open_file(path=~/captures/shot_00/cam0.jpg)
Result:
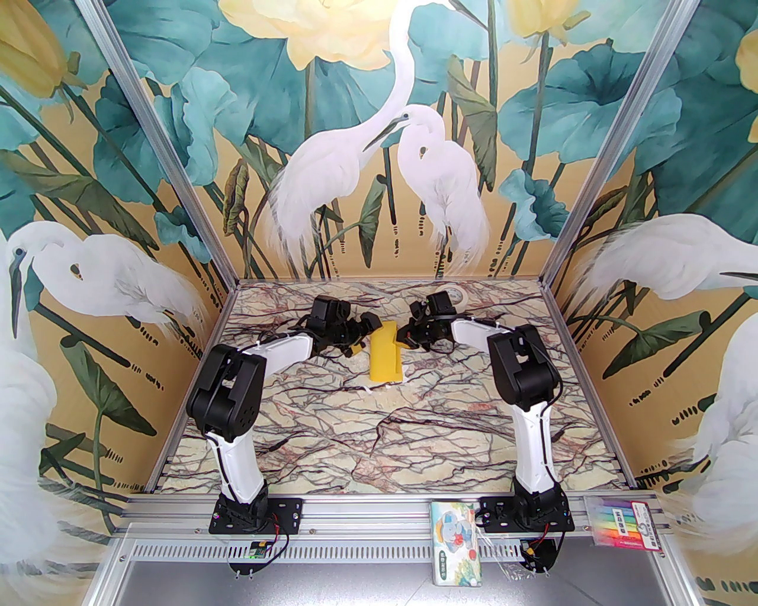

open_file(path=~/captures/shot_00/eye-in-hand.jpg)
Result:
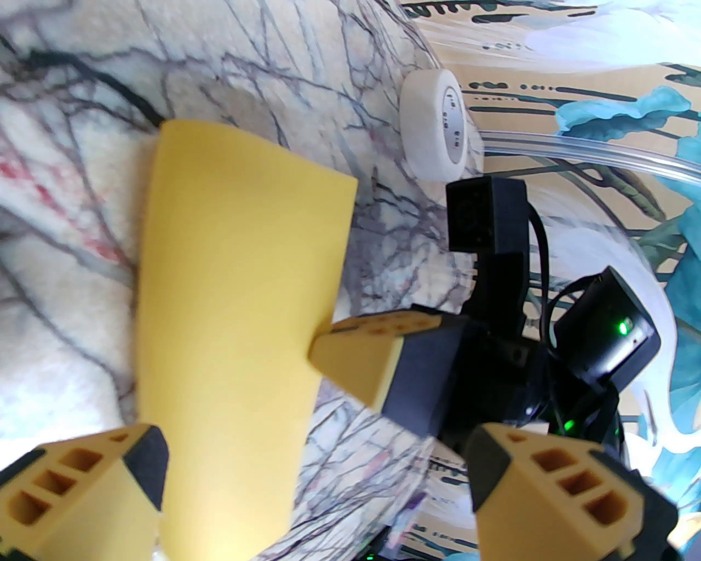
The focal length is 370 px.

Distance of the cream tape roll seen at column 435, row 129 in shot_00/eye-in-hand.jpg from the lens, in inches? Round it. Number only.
11
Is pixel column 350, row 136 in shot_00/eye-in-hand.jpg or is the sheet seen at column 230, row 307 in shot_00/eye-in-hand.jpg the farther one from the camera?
pixel column 350, row 136 in shot_00/eye-in-hand.jpg
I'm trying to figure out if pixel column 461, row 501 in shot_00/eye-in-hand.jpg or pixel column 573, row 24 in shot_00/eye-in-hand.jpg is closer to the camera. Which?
pixel column 573, row 24 in shot_00/eye-in-hand.jpg
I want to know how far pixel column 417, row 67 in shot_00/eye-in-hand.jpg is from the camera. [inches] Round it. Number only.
13
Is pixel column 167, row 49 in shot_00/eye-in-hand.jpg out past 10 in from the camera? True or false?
False.
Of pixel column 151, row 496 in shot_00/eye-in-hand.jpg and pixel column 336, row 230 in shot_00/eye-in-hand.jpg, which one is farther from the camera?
pixel column 336, row 230 in shot_00/eye-in-hand.jpg
